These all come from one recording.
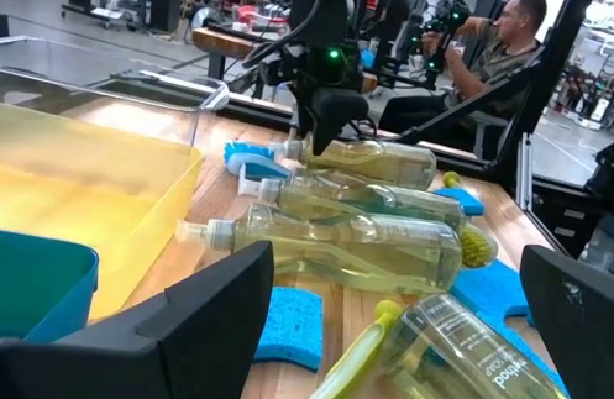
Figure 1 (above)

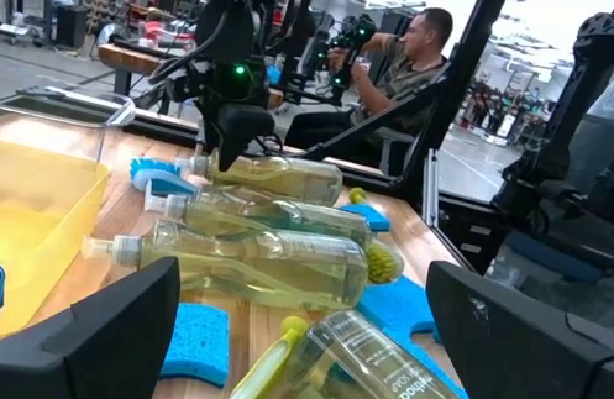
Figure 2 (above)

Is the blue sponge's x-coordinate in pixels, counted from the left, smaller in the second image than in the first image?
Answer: yes
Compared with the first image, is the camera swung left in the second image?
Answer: no
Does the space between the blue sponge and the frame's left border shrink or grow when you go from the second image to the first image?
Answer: grow
